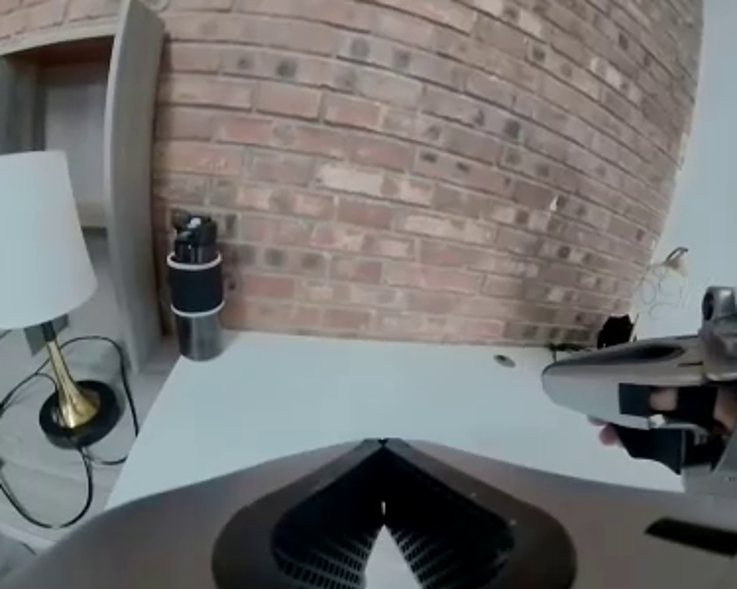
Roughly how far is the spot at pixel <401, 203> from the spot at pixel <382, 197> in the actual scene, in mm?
40 mm

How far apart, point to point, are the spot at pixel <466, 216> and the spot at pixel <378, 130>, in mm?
247 mm

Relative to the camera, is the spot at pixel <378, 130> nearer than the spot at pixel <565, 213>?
yep

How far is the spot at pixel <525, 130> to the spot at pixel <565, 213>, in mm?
227 mm

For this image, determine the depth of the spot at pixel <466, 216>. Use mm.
586 mm

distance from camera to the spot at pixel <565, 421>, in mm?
509 mm

